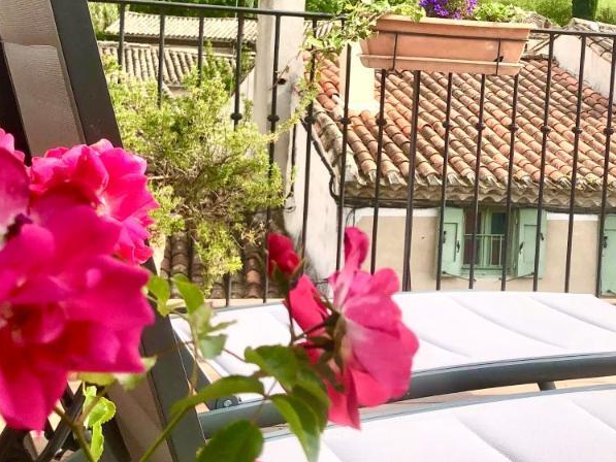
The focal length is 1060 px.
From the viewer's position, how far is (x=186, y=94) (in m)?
2.84

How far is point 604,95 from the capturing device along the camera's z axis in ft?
46.0

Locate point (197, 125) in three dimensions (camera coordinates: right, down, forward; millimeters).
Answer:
(-286, -278, 2800)

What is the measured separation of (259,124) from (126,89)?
6030 millimetres

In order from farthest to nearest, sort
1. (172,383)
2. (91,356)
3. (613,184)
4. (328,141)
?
(613,184) > (328,141) > (172,383) > (91,356)

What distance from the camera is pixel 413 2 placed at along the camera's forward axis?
3.07 metres

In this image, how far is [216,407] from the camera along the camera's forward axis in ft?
3.50

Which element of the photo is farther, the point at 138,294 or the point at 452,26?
the point at 452,26

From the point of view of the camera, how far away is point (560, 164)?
11.5 meters

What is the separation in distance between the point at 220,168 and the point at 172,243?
26.0ft

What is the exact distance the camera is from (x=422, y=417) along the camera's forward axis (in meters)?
1.11

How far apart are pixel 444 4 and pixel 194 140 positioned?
0.94 m

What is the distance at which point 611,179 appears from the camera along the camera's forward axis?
1172 centimetres

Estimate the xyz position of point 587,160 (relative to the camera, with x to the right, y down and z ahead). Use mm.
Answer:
(3208, -807, 11859)

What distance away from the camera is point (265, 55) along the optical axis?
22.5 ft

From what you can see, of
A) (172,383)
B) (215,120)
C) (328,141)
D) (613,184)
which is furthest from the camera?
(613,184)

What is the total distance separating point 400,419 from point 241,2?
78.3ft

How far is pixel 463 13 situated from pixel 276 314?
2.00 meters

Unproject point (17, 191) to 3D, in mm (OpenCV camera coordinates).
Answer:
(-94, -13, 357)

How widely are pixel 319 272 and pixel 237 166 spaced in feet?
28.0

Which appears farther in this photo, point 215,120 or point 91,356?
point 215,120

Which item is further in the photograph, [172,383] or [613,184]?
[613,184]

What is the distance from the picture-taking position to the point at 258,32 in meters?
7.11
